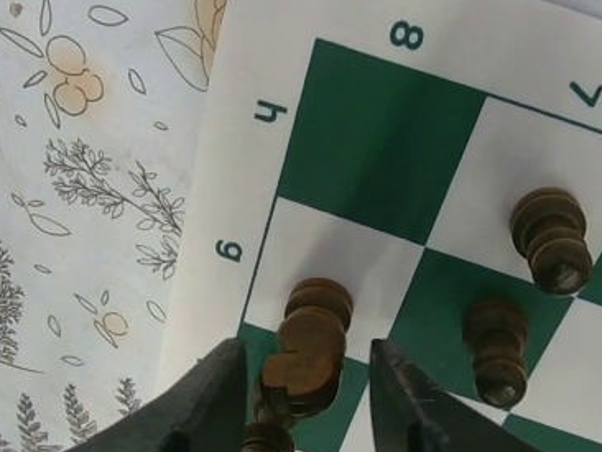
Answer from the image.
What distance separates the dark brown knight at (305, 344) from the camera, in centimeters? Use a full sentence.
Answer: The range from the camera to the dark brown knight at (305, 344) is 14.3 centimeters.
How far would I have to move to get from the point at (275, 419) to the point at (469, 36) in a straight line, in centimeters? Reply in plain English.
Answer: Straight-line distance, the point at (275, 419) to the point at (469, 36): 9.6 centimeters.
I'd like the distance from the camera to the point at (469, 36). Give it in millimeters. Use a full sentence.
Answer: The depth of the point at (469, 36) is 130 millimeters.
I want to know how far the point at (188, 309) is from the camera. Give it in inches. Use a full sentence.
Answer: The distance from the camera to the point at (188, 309) is 6.7 inches.
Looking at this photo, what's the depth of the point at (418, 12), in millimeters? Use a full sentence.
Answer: The depth of the point at (418, 12) is 130 millimeters.
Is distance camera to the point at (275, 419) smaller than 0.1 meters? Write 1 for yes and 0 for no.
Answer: 0
